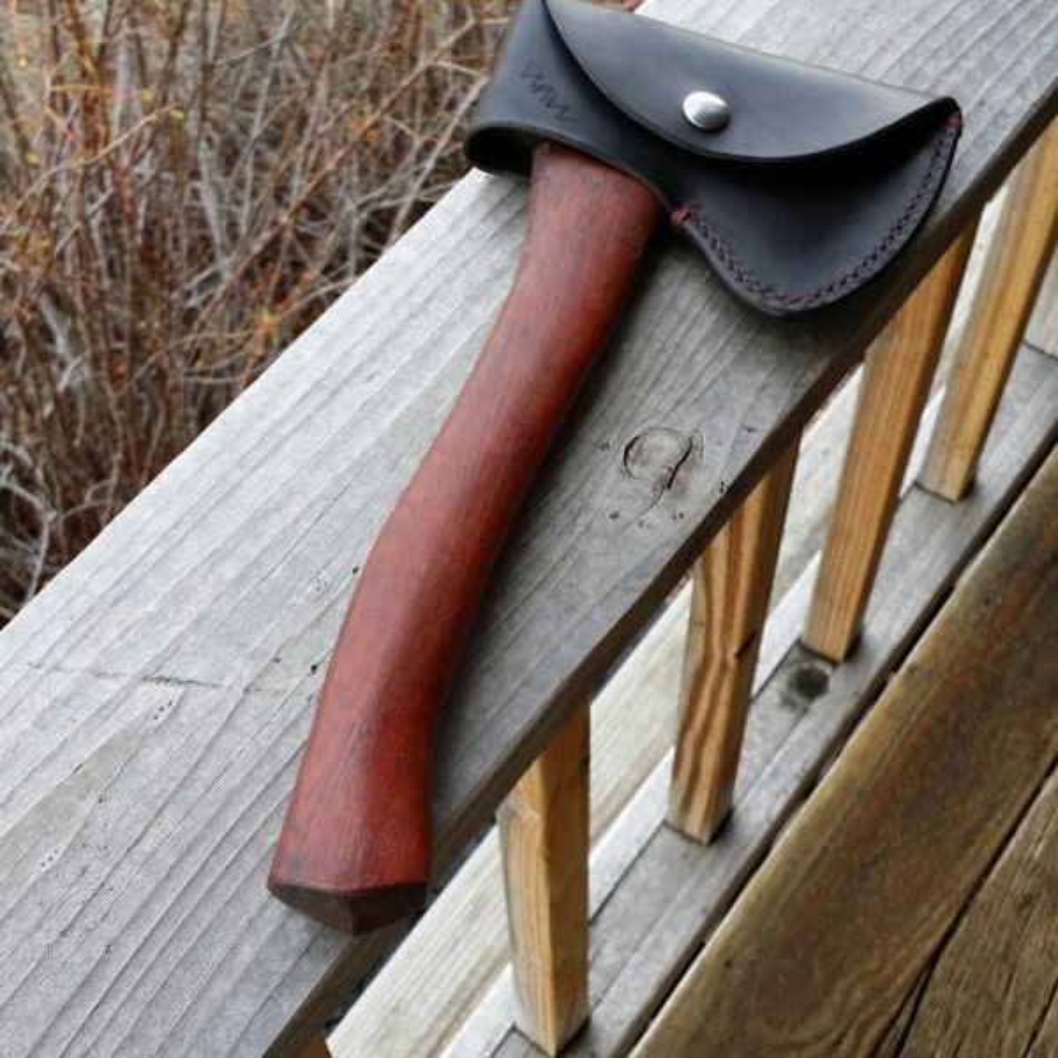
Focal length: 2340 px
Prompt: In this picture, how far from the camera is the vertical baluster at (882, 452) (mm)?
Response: 1262 mm

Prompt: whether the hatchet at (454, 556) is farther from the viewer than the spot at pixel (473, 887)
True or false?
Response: false

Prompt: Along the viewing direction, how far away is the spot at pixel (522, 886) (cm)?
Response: 112.7 cm

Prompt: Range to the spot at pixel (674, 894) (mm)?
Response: 1414 mm

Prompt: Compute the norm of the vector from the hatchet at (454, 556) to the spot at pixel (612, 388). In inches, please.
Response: 4.2 in

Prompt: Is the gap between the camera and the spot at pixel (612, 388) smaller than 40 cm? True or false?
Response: false

